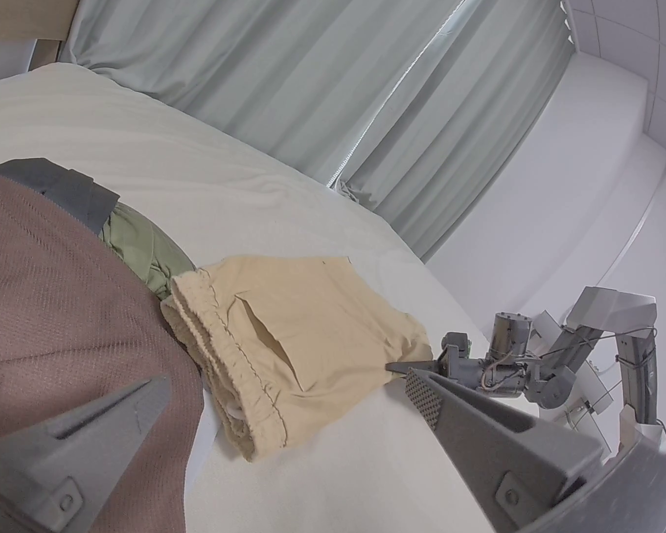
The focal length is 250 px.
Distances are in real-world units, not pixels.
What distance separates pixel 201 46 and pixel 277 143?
56.2cm

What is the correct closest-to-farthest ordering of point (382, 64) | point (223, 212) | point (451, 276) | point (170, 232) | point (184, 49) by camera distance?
point (170, 232), point (223, 212), point (184, 49), point (382, 64), point (451, 276)

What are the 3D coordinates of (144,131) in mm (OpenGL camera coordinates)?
(-439, 325, -449)

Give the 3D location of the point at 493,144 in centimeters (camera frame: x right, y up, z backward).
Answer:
(128.9, 91.2, -172.9)

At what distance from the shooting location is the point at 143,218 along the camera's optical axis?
228 millimetres

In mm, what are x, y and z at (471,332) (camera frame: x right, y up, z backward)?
(580, -271, -1002)

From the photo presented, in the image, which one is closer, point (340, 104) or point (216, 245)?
point (216, 245)

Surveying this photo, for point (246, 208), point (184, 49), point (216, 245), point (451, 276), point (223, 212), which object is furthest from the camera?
point (451, 276)

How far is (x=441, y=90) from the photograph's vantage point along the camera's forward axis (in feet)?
4.04

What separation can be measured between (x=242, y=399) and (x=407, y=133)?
1565mm

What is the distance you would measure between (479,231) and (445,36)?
155.0cm

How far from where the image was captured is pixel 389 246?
3.841 ft

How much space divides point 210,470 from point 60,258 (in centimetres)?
19.3

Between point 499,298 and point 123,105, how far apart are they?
8.618 ft

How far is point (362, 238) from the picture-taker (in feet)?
3.11

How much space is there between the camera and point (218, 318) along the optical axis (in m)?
0.18

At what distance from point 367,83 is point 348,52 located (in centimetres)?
19.2

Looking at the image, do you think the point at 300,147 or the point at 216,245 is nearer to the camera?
the point at 216,245

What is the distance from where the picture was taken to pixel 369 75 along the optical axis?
1.06 m

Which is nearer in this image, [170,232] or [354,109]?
[170,232]

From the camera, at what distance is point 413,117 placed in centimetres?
130.3

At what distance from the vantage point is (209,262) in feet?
1.01

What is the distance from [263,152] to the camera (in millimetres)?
1135
